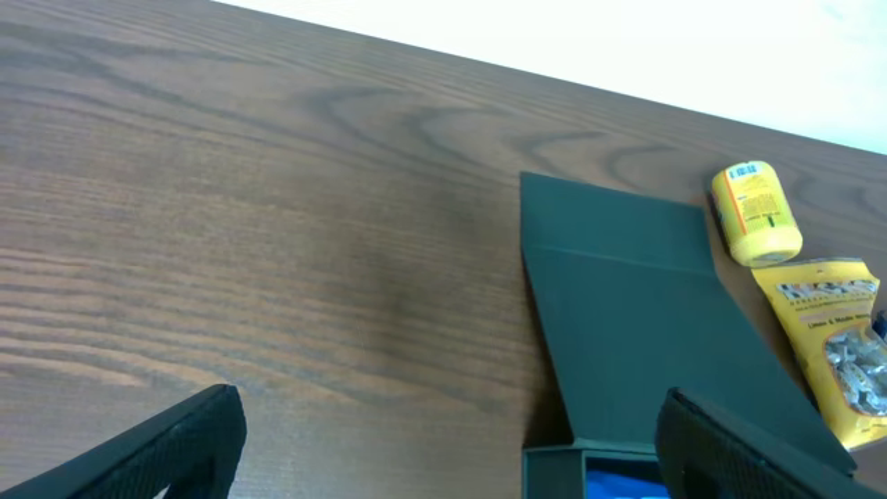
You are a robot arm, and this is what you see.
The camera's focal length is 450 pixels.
How long is the yellow tube in reality? Use centimetres.

10.3 centimeters.

How far from the camera would you say the yellow snack packet is? Use centimetres.

39.3 centimeters.

camera to the yellow tube distance pls
Use centimetres.

41.9 centimeters.

